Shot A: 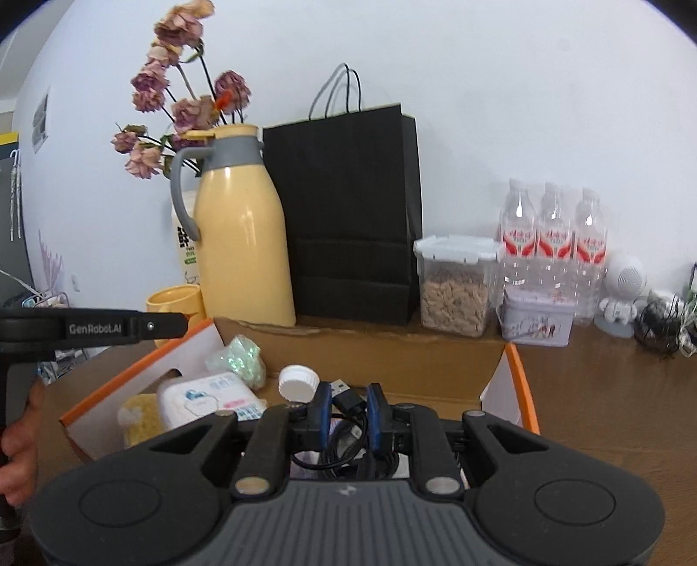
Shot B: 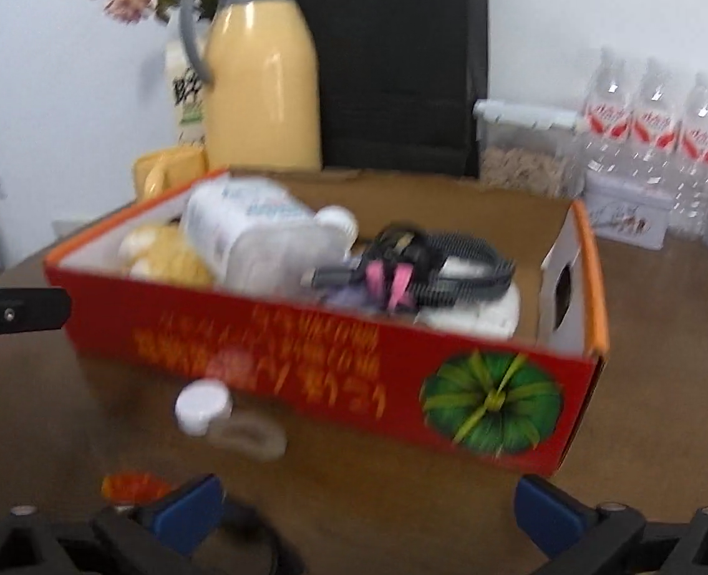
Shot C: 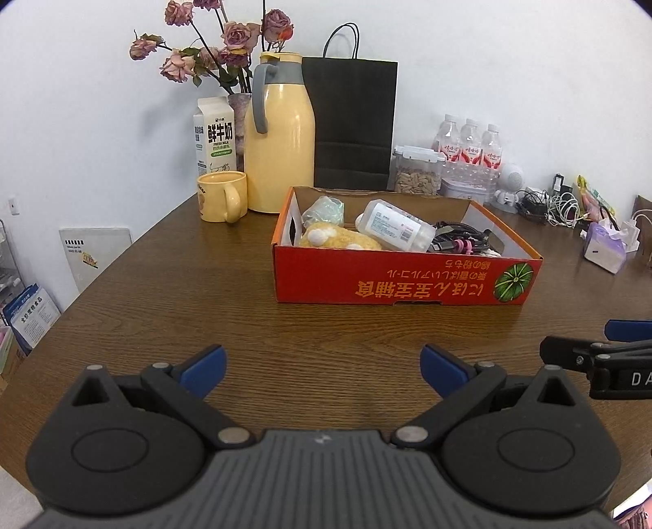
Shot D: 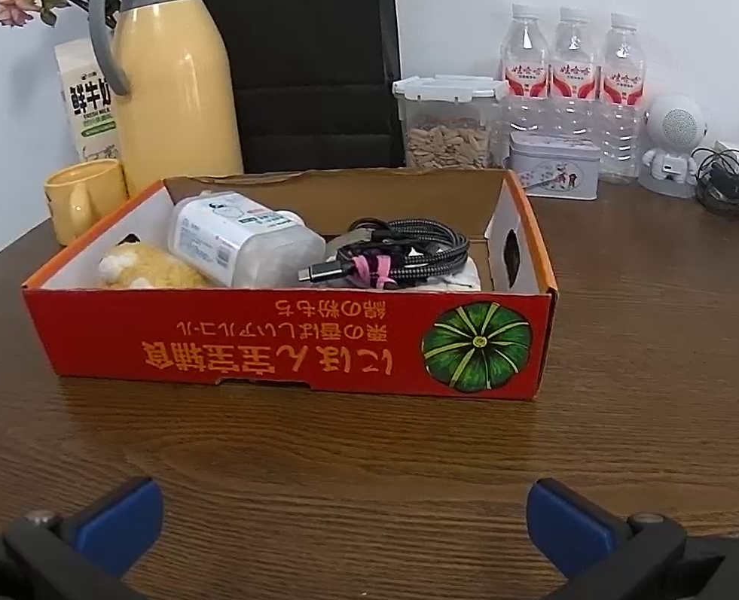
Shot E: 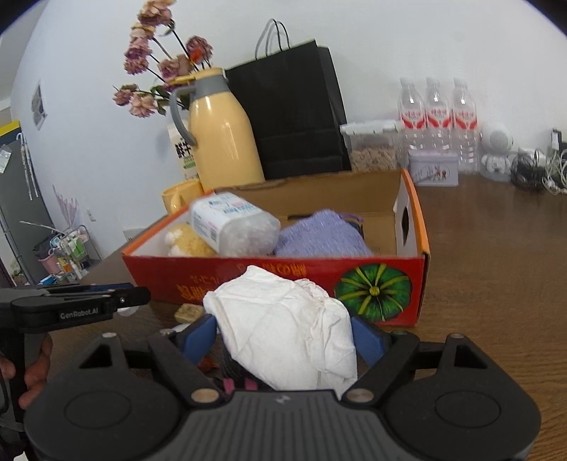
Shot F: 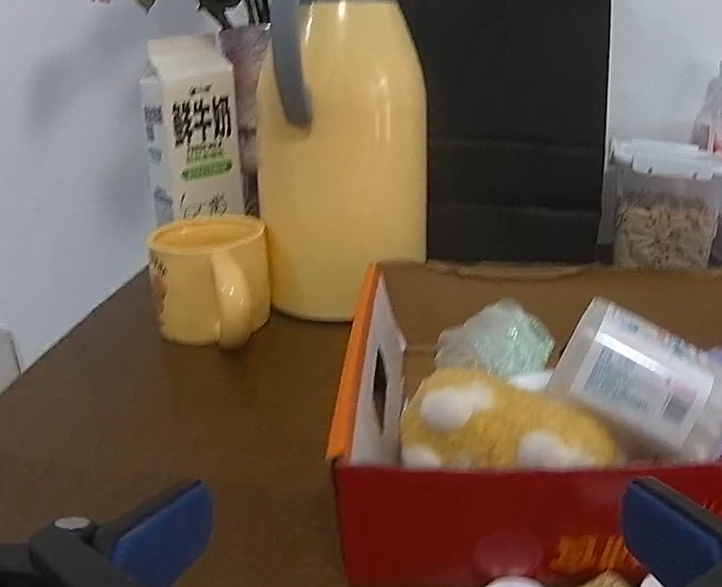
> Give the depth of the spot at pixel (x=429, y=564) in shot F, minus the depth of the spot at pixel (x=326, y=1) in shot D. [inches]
-13.4 in
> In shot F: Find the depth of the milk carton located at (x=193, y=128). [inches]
22.1 in
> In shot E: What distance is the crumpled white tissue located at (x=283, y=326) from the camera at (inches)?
5.0 in
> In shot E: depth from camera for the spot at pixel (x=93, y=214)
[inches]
53.0 in
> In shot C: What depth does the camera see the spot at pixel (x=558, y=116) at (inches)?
24.2 in
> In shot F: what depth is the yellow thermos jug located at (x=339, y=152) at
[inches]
18.5 in
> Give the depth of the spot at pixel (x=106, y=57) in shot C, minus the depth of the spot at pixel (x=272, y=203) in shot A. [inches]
6.5 in
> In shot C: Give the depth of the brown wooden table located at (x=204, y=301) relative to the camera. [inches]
13.0 in
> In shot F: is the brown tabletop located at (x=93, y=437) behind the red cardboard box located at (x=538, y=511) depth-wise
yes
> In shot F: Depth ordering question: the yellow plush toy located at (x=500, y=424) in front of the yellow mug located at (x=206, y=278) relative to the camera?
yes
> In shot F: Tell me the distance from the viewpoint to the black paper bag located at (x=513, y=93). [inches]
22.4 in
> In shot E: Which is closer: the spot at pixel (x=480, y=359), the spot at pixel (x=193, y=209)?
the spot at pixel (x=480, y=359)
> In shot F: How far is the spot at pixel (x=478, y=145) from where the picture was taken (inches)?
23.3 in
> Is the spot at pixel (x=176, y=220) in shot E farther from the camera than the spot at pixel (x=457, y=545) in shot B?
yes
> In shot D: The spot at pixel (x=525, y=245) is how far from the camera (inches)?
13.9 in
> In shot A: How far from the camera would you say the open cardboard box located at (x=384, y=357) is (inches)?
12.2 in
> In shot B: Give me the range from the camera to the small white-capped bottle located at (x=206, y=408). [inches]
8.8 in
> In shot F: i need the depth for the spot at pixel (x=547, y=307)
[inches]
17.1 in
